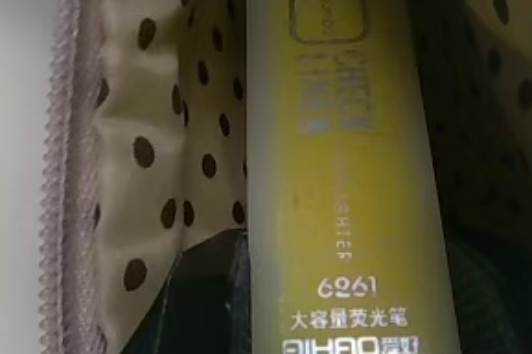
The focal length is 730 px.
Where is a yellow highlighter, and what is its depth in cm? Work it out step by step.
Pixel: (345, 176)
Edge pixels: (247, 150), (427, 141)
Size in pixels = sqrt((427 - 247)**2 + (150 - 141)**2) = 180 px
Real size ~ 2.3 cm
Distance from the camera = focal length * real size / size in pixels = 730 * 2.3 / 180 = 9.3 cm
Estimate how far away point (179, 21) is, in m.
0.096
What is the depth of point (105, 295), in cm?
8.2
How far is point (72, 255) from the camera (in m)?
0.082
